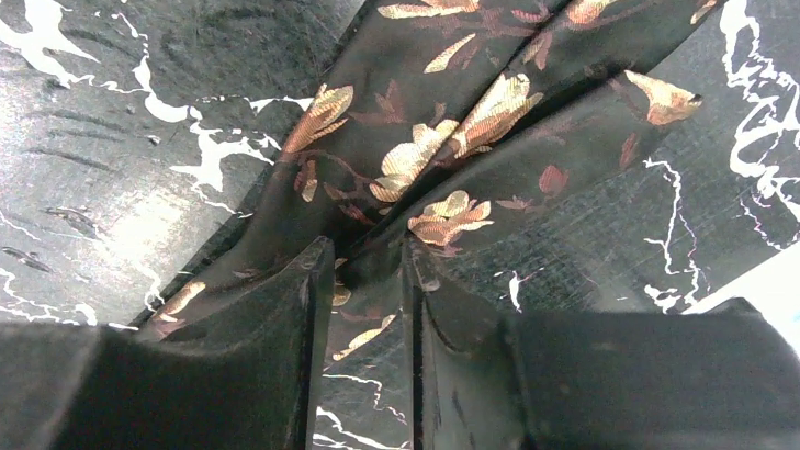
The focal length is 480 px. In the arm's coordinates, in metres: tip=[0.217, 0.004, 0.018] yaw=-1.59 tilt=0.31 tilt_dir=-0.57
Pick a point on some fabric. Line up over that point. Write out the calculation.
Fabric: pixel (491, 104)
Spot straight below the gripper: (363, 237)
Gap right in the image ≈ 0.038 m
Gap up in the image ≈ 0.044 m
Image right, in the arm's axes = (cos(yaw), sin(yaw)) = (cos(-1.59), sin(-1.59)) = (-0.019, -1.000)
Image up, in the arm's axes = (-sin(yaw), cos(yaw)) = (1.000, -0.019)
Move = gap right × image right + gap up × image up = 0.038 × (-0.019, -1.000) + 0.044 × (1.000, -0.019) = (0.043, -0.039) m
Target = tip + move = (0.217, 0.004) + (0.043, -0.039) = (0.260, -0.035) m
Distance to move = √(0.043² + (-0.039)²) = 0.058 m
Lined up before moving (within 0.02 m)? 0.058 ≥ 0.02, so no
